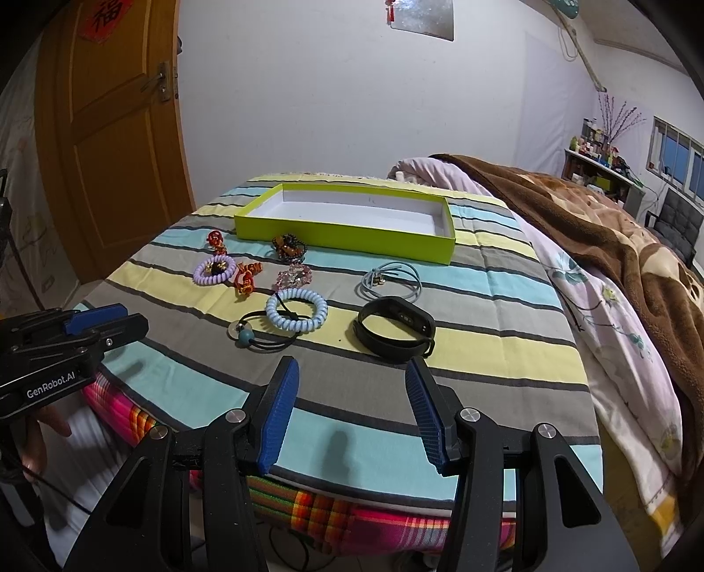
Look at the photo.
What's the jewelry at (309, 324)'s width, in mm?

52

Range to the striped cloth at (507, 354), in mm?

196

